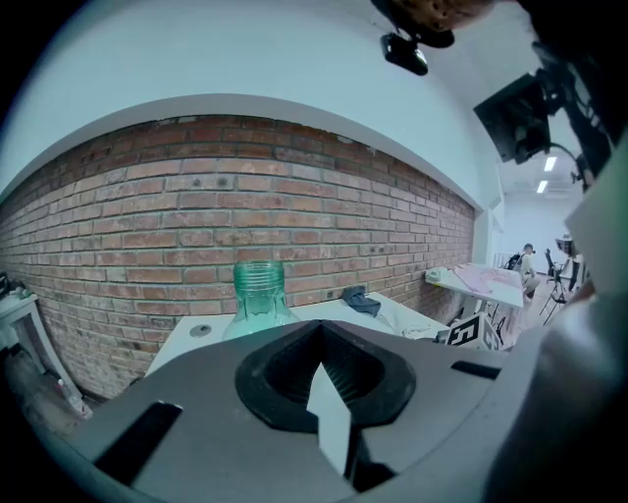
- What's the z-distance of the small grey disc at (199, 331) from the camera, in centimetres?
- Its depth is about 31.7 cm.
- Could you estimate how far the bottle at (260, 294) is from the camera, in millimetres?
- Estimated at 155 mm.
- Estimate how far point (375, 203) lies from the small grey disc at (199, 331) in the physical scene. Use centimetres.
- Best guess: 78.2 cm.
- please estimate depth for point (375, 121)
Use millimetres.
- About 412 mm from the camera.
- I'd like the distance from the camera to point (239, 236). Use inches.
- Depth: 16.7 in.
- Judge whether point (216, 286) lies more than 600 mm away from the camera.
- no
